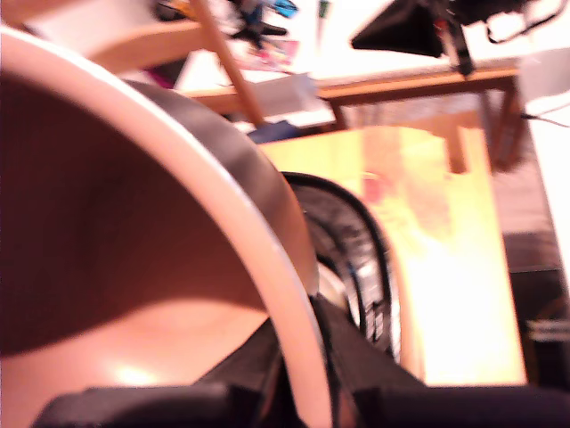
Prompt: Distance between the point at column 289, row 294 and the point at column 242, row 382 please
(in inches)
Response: About 0.8 in, straight-line.

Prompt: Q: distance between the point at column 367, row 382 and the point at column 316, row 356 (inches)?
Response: About 0.5 in.

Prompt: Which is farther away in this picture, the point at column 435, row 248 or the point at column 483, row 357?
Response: the point at column 435, row 248

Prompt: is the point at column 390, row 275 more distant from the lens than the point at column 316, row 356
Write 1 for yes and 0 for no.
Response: 1

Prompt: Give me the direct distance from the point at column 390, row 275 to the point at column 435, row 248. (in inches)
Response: That's roughly 7.5 in.

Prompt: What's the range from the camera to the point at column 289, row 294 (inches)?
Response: Roughly 3.4 in from the viewpoint.

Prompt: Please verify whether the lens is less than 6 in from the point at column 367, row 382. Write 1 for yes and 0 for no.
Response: 1

